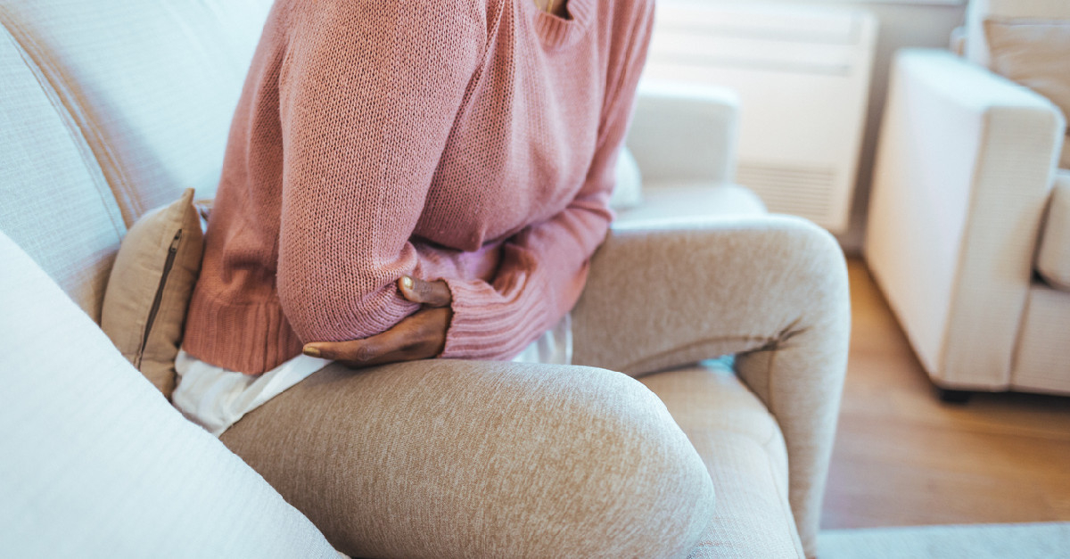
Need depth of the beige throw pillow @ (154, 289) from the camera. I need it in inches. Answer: approx. 46.4 inches
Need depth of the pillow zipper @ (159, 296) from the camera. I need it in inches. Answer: approx. 46.9 inches
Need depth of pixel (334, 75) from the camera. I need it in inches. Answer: approx. 39.9 inches
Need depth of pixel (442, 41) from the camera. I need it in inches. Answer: approx. 41.0 inches
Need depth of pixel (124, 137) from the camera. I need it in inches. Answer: approx. 50.2 inches
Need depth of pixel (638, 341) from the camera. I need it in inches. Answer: approx. 57.6 inches
